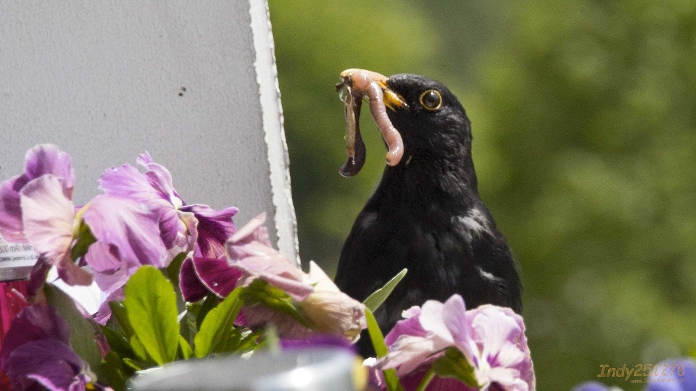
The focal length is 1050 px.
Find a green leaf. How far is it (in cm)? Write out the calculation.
Pixel: (77, 328)
Endpoints: (50, 284), (106, 378)
Size in the image = √((106 - 50)² + (378 - 284)²) = 109 px
True size ≈ 3.2 cm
Distance = focal length · true size / size in the image = 1050 · 3.2 / 109 = 30.8 cm
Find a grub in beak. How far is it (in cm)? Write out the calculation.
Pixel: (378, 112)
Endpoints: (358, 170), (365, 70)
Size in the image = √((365 - 358)² + (170 - 70)²) = 100 px
True size ≈ 4.3 cm
Distance = focal length · true size / size in the image = 1050 · 4.3 / 100 = 45.1 cm
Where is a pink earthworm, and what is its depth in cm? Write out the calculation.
Pixel: (376, 109)
Endpoints: (357, 70), (400, 160)
Size in the image = √((400 - 357)² + (160 - 70)²) = 100 px
True size ≈ 4.2 cm
Distance = focal length · true size / size in the image = 1050 · 4.2 / 100 = 44.1 cm
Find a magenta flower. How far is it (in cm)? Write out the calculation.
Pixel: (278, 276)
Endpoints: (189, 258), (365, 323)
Size in the image = √((365 - 189)² + (323 - 258)²) = 188 px
True size ≈ 5.5 cm
Distance = focal length · true size / size in the image = 1050 · 5.5 / 188 = 30.7 cm
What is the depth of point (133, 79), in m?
0.43
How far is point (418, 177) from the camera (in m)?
0.49
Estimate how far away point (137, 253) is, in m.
0.30
